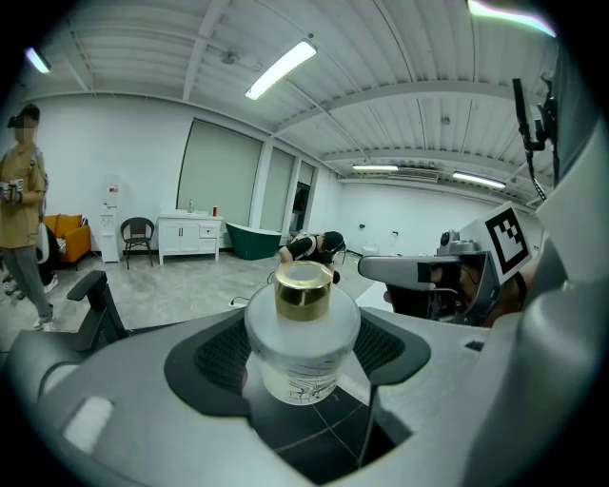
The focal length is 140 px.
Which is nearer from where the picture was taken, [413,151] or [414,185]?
[413,151]

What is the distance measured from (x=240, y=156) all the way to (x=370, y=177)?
3995 millimetres

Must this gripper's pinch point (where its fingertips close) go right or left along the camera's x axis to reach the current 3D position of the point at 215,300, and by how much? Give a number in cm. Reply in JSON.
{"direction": "left", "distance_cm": 99.9}

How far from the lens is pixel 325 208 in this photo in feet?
16.05

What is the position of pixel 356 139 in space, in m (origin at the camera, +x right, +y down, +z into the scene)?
(1.157, -2.252, 2.674)

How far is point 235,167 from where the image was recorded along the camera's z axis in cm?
269.1

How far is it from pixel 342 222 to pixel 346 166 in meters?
1.99

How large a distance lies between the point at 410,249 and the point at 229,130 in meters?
5.59

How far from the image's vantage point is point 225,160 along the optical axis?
98.61 inches

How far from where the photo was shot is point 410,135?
193.3cm

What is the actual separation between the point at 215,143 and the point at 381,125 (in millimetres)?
3121

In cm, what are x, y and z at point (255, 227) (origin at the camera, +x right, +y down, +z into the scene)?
(-115.0, -32.5, 332.2)

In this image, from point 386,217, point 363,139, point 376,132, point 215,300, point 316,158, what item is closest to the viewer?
point 215,300

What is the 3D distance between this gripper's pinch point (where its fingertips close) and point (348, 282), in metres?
2.76

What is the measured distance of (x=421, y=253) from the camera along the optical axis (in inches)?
140.70

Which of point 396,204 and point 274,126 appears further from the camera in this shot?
point 396,204

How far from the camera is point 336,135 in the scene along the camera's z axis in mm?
2706

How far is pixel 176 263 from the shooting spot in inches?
72.91

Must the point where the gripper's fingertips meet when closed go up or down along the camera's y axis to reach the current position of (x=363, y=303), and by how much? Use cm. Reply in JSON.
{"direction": "down", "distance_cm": 38.4}

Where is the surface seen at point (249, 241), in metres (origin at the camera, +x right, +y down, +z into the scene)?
(-1.023, -0.005, 2.631)

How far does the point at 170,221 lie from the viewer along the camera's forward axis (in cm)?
165.8

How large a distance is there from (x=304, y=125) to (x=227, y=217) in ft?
8.33

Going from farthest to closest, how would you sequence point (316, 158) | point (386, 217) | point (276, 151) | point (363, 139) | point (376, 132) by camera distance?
point (386, 217)
point (316, 158)
point (276, 151)
point (363, 139)
point (376, 132)

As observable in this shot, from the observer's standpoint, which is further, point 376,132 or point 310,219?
point 310,219

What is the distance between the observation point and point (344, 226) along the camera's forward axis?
17.255 ft

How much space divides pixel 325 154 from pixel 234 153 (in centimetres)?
253.8

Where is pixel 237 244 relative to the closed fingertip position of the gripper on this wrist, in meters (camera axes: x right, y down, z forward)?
(-1.288, 0.015, 2.520)
